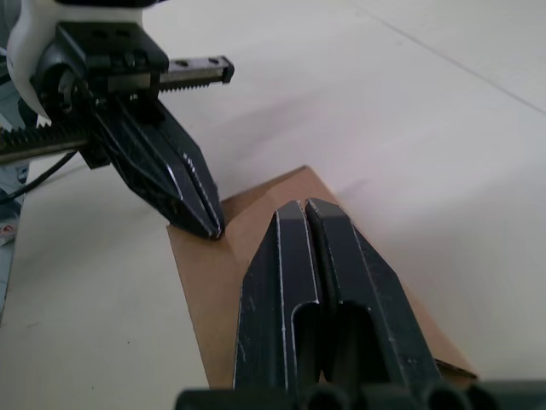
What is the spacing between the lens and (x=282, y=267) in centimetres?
6.5

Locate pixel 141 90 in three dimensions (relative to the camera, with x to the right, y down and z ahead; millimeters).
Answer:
(-56, -48, 141)

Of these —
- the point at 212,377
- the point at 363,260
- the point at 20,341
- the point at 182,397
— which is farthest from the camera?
the point at 20,341

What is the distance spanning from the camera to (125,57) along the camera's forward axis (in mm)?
130

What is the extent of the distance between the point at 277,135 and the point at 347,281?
20.9cm

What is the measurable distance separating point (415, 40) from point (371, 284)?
0.325 meters

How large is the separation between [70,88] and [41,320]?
142 mm

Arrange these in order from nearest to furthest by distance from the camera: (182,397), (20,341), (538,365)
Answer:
(182,397) < (538,365) < (20,341)

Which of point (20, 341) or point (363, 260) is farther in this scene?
point (20, 341)

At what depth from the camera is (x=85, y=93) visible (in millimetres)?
131

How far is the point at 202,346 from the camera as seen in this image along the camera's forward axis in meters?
0.105

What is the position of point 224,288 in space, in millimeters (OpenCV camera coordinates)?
(-16, 30, 115)

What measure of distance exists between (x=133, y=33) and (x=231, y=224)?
0.304ft

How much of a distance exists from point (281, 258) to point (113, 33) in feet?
0.410

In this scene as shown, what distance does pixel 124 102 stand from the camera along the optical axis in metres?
0.135

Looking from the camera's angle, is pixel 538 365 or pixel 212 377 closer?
pixel 212 377

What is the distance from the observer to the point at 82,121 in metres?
0.141

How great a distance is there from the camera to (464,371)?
7.4cm

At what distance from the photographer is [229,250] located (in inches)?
4.82

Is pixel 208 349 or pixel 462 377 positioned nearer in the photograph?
pixel 462 377

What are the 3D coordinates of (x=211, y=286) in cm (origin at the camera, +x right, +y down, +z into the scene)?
(-2.2, 3.0, 11.8)

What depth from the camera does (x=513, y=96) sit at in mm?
241

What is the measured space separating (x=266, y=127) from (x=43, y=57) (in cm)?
16.0
